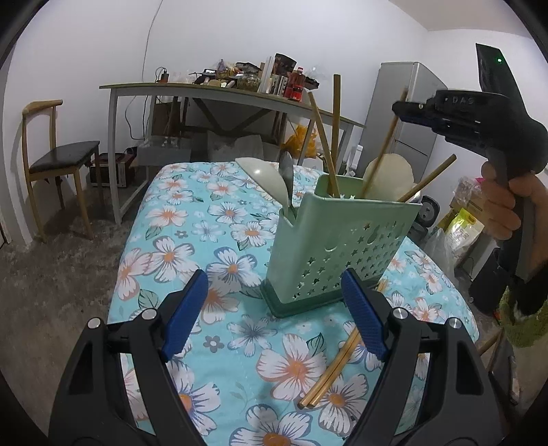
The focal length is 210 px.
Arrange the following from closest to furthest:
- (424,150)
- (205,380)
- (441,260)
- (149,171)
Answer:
(205,380), (149,171), (441,260), (424,150)

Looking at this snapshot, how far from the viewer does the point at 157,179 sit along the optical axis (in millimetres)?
413

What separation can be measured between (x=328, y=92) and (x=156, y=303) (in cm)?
238.5

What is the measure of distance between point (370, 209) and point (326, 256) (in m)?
0.059

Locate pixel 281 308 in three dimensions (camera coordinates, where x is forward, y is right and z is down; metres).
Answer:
(0.212, 0.007, 0.097)

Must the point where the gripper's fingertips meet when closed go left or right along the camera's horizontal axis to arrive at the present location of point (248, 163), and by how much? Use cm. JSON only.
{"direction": "left", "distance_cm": 2.2}

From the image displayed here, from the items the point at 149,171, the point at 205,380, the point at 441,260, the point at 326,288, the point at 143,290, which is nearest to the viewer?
the point at 205,380

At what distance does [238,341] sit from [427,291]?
1.087 ft

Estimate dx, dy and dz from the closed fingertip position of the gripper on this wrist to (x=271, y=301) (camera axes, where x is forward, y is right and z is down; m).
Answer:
(0.093, -0.005, 0.058)

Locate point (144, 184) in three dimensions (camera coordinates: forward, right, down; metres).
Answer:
(1.298, -0.953, -0.247)

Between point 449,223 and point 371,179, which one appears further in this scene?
point 449,223

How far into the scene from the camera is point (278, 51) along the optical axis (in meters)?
1.629

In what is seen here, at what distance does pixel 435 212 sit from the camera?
148.1 cm

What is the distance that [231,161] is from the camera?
1254 millimetres

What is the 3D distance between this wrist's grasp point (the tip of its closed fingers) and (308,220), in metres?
0.052

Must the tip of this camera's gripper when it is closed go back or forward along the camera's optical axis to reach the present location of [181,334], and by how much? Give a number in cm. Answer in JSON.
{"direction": "back", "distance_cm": 5.9}

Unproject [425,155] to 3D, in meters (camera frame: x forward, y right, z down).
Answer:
(1.816, 1.661, -0.691)

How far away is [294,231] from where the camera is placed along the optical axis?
0.583 feet

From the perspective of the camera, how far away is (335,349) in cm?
18.3

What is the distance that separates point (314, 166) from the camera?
1697 millimetres

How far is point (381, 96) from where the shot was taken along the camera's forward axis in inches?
72.58

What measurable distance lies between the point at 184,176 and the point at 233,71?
1422mm

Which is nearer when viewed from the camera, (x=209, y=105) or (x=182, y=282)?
(x=182, y=282)

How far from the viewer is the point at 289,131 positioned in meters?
1.965

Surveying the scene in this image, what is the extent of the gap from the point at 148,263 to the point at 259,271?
0.141 m

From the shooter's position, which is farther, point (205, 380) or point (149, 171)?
point (149, 171)

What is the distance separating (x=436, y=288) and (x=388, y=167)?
0.270 meters
